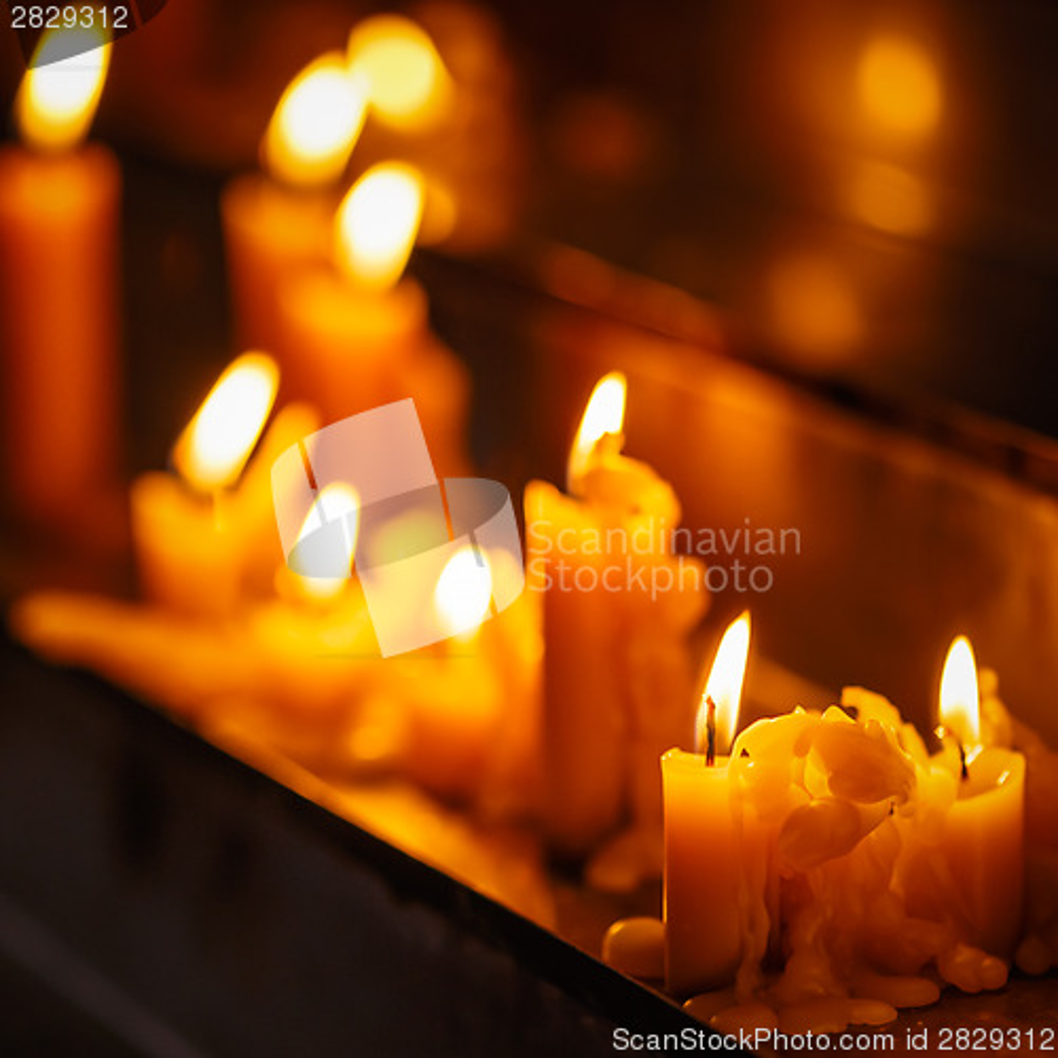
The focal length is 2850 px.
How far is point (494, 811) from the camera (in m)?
0.61
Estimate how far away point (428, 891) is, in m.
0.56
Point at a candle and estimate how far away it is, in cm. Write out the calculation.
Location: (610, 642)
Edges: (610, 375), (610, 883)
Apparent size = 883 - 375 = 508 px
Real size ≈ 10.3 cm
Distance from the camera = focal length · real size / apparent size = 2850 · 10.3 / 508 = 57.8 cm
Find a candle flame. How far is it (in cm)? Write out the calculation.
Location: (724, 686)
Edges: (703, 752), (748, 610)
Apparent size = √((748 - 703)² + (752 - 610)²) = 149 px
Real size ≈ 2.8 cm
Distance from the camera = focal length · real size / apparent size = 2850 · 2.8 / 149 = 53.6 cm
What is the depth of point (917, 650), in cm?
65.1
